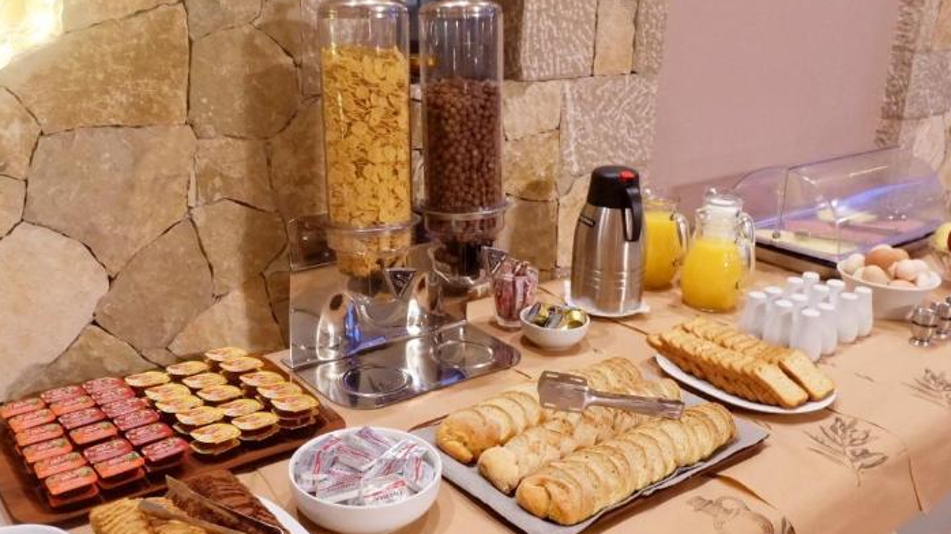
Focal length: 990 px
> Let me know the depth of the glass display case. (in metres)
2.21 m.
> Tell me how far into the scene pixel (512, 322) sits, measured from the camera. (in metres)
1.66 m.
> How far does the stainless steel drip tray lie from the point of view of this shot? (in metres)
1.50 m.
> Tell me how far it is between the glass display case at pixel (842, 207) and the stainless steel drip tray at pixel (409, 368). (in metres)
1.20 m.
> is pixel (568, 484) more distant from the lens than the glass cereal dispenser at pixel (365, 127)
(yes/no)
No.
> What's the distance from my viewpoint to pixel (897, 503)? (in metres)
1.31 m.
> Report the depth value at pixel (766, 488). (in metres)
1.22 m.
